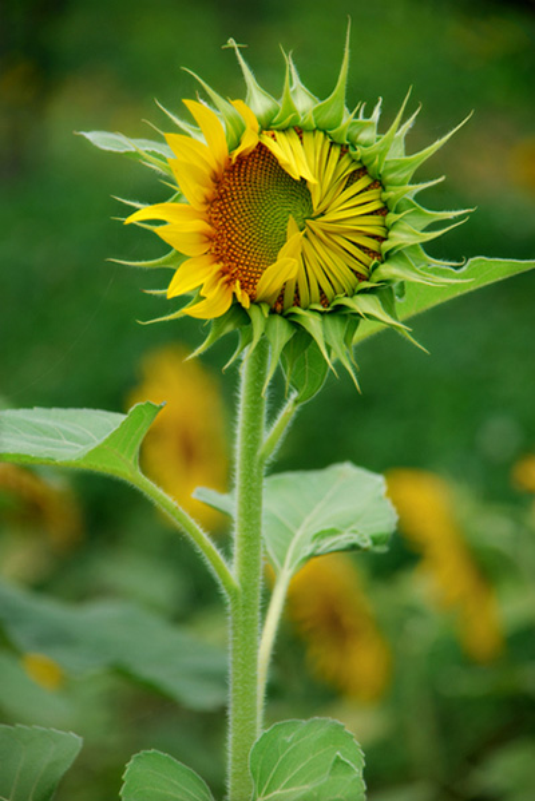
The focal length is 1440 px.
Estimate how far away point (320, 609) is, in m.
1.230
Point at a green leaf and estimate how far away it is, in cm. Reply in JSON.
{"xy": [318, 512], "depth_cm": 75.3}
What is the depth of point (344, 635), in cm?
123.1
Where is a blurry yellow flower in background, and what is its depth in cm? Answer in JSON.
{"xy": [447, 559], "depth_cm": 116.9}
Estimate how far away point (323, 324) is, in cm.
56.0
